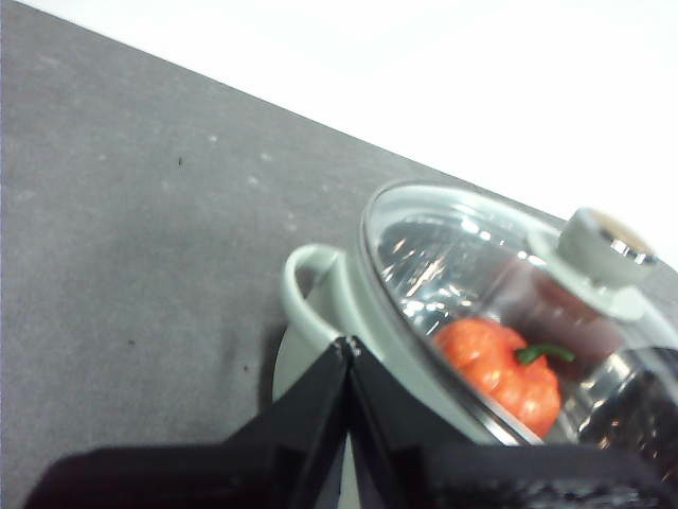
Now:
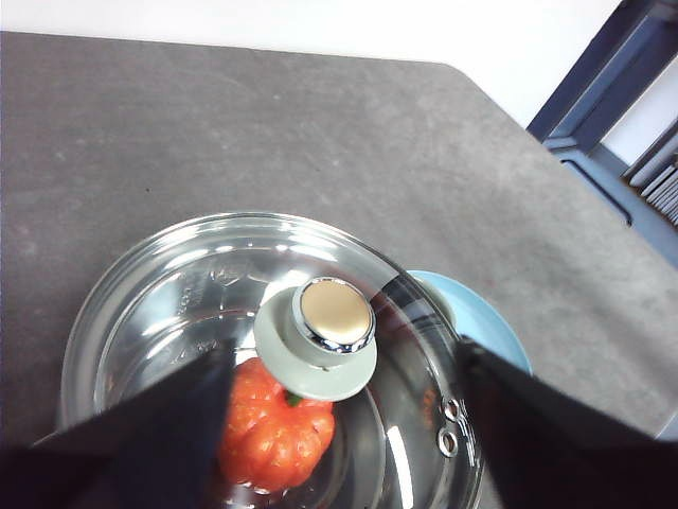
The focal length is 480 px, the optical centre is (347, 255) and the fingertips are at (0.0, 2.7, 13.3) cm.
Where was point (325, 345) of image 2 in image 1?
[612, 245]
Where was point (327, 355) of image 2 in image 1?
[612, 257]
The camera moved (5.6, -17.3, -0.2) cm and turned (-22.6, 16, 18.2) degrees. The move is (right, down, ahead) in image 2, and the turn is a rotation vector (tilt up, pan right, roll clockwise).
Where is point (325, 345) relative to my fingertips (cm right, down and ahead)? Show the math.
Match in image 1: (612, 245)
Lens distortion: small
With the camera's turn undone = (612, 245) rotated by (22.6, -16, -18.2) degrees = (431, -8)
Parallax in y = -8 - 345 = -353 px
Pixels from centre = -8 - 255 = -263 px
Depth = (focal length * move down - pixels from centre * move ahead) / parallax = (480 * (-17.3) - (-263) * (-0.2)) / (-353) = (-8304 - 52.6) / (-353) = -8356.6 / (-353) = 23.7 cm
Right of the camera = (x - centre x) * depth / focal length = (325 - 347) * 23.7 / 480 = -1.1 cm
Down from the camera = (y - centre y) * depth / focal length = (345 - 255) * 23.7 / 480 = 4.4 cm
From the fingertips = (right, down, depth) - fingertips = (-1.1, 4.4, 23.7) - (0.0, 2.7, 13.3) = (-1.1, 1.7, 10.4) cm
Would the fingertips close on that exact spot? no
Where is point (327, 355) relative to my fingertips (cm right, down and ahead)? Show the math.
Match in image 1: (612, 257)
Lens distortion: small
With the camera's turn undone = (612, 257) rotated by (22.6, -16, -18.2) degrees = (433, 5)
Parallax in y = 5 - 355 = -350 px
Pixels from centre = 5 - 255 = -250 px
Depth = (focal length * move down - pixels from centre * move ahead) / parallax = (480 * (-17.3) - (-250) * (-0.2)) / (-350) = (-8304 - 50) / (-350) = -8354 / (-350) = 23.9 cm
Right of the camera = (x - centre x) * depth / focal length = (327 - 347) * 23.9 / 480 = -1.0 cm
Down from the camera = (y - centre y) * depth / focal length = (355 - 255) * 23.9 / 480 = 5.0 cm
From the fingertips = (right, down, depth) - fingertips = (-1.0, 5.0, 23.9) - (0.0, 2.7, 13.3) = (-1.0, 2.3, 10.6) cm
Would the fingertips close on that exact spot? no
